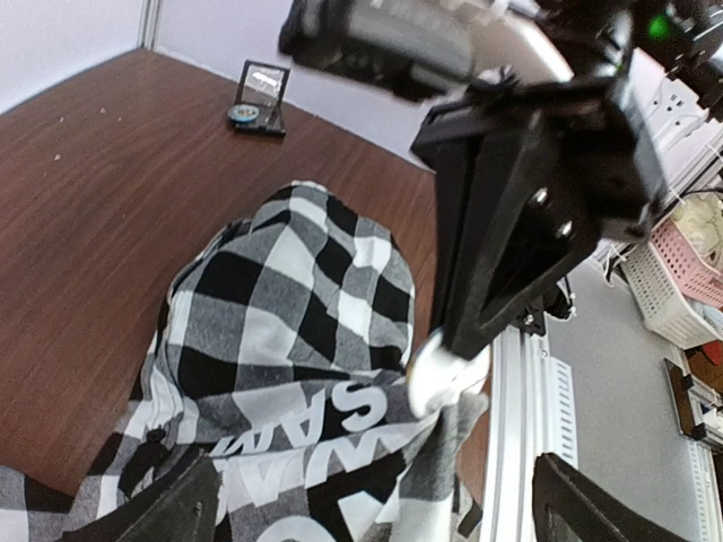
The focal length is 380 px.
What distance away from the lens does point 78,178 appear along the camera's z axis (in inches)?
12.22

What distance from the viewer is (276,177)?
17.03 inches

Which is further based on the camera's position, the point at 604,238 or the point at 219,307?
the point at 219,307

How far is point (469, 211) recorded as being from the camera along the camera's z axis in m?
0.126

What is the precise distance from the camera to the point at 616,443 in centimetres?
39.0

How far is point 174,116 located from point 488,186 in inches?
18.64

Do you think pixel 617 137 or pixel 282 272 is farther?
pixel 282 272

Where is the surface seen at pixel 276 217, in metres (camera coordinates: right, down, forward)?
(-0.079, -0.055, 0.308)

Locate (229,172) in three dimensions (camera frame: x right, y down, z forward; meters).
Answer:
(-0.163, -0.128, 0.407)

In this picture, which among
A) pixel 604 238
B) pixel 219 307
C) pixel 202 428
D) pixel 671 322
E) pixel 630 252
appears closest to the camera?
pixel 604 238

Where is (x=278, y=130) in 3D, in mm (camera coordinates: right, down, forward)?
(-125, -206, 477)

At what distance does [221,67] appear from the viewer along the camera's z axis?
591mm

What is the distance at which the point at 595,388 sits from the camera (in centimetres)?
43.5

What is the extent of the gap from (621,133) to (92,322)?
34.0 cm

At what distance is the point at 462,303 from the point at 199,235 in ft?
0.954

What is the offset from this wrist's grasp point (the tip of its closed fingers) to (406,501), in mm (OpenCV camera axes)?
(12, 30, 36)

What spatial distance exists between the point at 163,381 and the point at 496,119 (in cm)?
23.3

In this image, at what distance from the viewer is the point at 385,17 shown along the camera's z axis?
0.080m

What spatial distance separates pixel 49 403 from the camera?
192 mm

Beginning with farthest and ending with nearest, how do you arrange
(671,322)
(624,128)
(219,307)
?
(671,322) → (219,307) → (624,128)

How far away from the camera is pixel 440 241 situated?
0.138m

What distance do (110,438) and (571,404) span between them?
0.458 meters

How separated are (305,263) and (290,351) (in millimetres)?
78

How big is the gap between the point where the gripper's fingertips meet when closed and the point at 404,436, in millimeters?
46

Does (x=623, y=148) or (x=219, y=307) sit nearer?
(x=623, y=148)

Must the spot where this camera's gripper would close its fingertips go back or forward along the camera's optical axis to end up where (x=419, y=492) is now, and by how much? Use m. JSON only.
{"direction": "forward", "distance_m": 0.035}

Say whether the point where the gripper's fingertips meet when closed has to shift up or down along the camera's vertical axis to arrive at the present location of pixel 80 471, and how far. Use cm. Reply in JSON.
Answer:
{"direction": "down", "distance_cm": 7.1}
